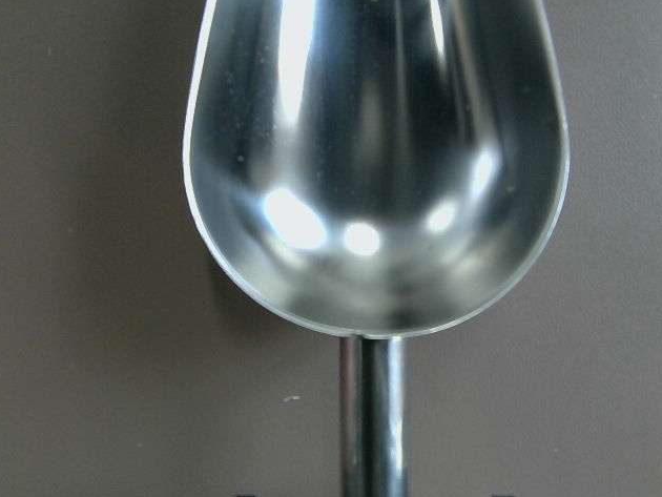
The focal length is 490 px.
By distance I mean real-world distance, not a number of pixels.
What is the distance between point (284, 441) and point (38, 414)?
0.298 feet

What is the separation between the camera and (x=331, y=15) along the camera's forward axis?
0.14 meters

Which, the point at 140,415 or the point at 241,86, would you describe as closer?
the point at 241,86

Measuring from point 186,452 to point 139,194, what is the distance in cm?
9.5

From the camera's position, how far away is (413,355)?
0.17 m

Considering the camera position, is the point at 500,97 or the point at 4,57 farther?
the point at 4,57

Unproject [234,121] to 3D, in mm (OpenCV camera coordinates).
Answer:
(-25, -33, 127)

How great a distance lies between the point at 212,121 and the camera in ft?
0.40

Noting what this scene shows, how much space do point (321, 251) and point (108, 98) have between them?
0.311 feet

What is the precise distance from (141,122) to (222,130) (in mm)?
55

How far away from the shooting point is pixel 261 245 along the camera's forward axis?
0.13m

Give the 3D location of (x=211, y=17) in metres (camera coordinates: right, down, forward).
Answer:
(-0.030, -0.058, 0.122)

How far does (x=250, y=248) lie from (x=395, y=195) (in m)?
0.04

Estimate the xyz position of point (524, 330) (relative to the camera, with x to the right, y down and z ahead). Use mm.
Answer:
(68, 29, 171)

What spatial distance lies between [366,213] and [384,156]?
1.7 centimetres

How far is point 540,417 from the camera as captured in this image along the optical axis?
17.5cm

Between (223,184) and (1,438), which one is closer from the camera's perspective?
(223,184)

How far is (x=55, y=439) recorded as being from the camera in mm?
179

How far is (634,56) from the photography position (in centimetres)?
15.9

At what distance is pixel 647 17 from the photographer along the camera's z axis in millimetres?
157

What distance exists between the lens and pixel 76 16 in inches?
6.30
